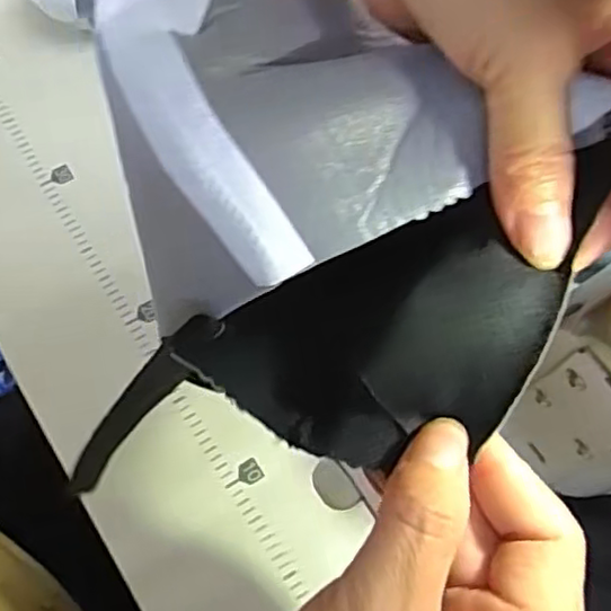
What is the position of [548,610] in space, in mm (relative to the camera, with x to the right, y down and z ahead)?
(59, 74, 180)

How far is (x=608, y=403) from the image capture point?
24.8 cm

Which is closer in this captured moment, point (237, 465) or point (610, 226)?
point (610, 226)

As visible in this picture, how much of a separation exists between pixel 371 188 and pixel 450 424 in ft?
0.222

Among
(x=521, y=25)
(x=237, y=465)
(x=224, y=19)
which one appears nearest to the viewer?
(x=521, y=25)

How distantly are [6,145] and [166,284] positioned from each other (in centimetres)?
24.2

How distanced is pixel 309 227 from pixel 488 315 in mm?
54

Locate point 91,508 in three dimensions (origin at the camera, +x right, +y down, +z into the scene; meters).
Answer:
(-0.102, 0.097, 0.344)

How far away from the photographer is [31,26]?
45.4 centimetres

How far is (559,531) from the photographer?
7.45 inches

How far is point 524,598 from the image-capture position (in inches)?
7.18

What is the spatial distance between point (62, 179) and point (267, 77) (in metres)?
0.254

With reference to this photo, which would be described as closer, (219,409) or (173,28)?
(173,28)

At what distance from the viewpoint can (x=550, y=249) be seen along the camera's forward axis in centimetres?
19.8

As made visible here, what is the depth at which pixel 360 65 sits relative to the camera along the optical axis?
0.198 m

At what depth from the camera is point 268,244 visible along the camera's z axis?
0.198 metres

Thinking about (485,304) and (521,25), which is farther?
(485,304)

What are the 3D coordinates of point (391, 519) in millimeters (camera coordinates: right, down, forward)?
(21, 53, 182)

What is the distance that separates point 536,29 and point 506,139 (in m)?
0.028

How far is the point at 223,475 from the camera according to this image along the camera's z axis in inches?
13.98

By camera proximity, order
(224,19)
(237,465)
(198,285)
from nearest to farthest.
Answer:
(224,19), (198,285), (237,465)

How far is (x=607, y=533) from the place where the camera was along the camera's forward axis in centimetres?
31.4

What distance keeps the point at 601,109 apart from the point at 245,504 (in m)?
0.240
